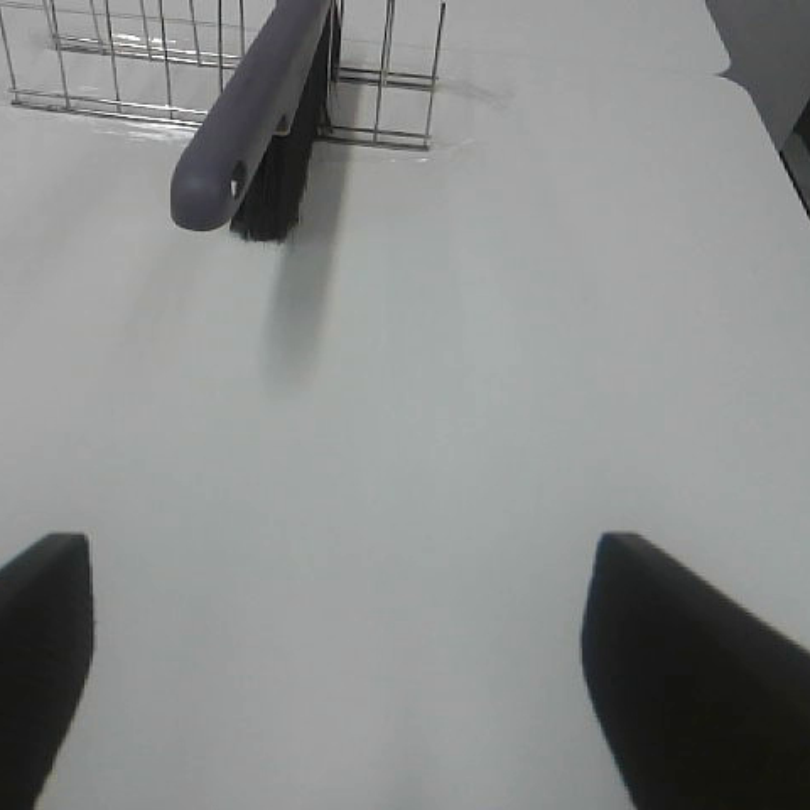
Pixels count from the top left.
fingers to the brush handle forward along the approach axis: 323 millimetres
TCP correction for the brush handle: 33 millimetres to the left, 49 millimetres up
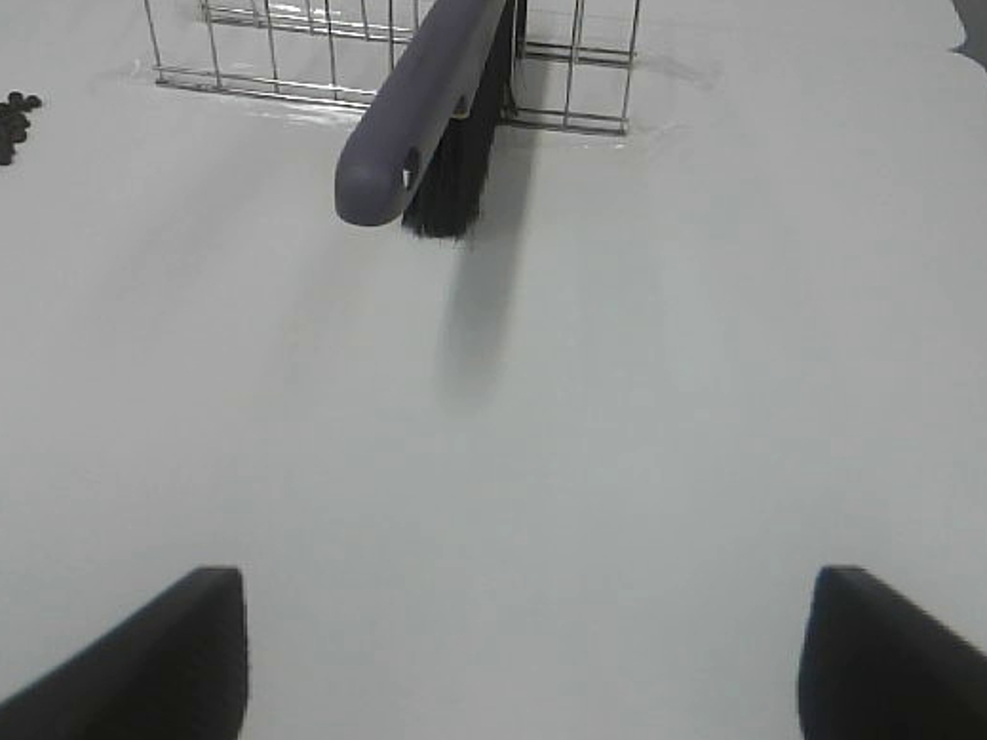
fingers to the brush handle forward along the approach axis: 323 millimetres
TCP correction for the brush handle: 33 millimetres to the left, 49 millimetres up
